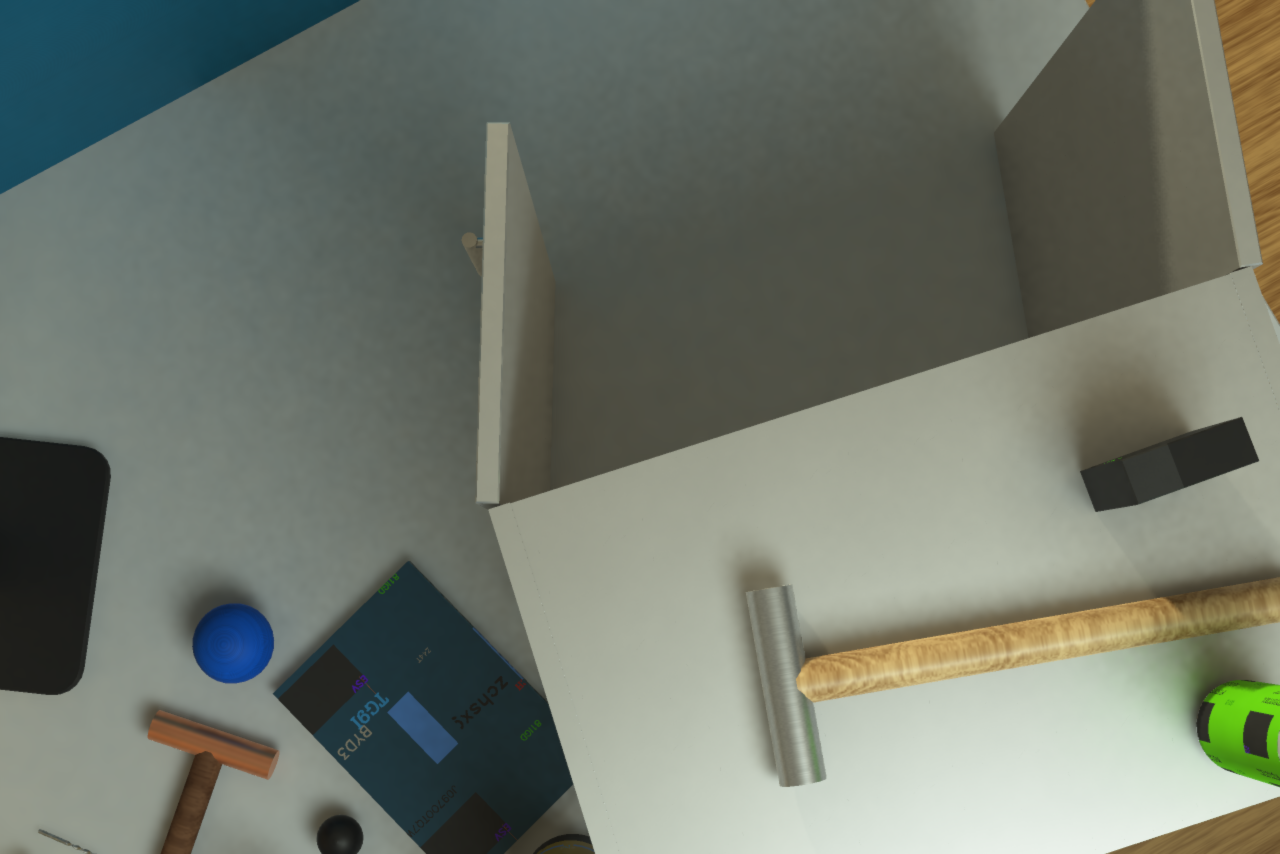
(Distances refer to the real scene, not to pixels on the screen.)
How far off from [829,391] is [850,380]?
21mm

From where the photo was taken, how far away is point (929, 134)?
154.9cm

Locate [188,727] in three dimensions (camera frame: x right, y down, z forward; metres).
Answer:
(-0.390, 0.260, 1.477)

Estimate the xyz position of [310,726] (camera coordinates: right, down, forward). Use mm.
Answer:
(-287, 260, 1487)

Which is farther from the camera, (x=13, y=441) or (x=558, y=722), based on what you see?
(x=13, y=441)

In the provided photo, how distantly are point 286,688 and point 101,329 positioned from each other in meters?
0.363

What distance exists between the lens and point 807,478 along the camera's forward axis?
99.0 centimetres

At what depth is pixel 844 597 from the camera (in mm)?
984

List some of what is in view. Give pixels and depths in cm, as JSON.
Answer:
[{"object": "ball", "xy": [340, 835], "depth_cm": 145.3}, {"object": "box", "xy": [1170, 465], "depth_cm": 90.5}]

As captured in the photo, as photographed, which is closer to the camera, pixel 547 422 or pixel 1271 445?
pixel 1271 445

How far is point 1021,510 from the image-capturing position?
0.988 m

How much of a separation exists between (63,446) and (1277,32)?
1868mm

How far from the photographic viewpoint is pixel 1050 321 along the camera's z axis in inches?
56.89

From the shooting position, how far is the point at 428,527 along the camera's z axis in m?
1.517

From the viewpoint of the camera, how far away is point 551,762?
1.483m

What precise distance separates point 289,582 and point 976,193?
707 millimetres

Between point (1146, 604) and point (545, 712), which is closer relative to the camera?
point (1146, 604)

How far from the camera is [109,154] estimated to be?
1549 millimetres
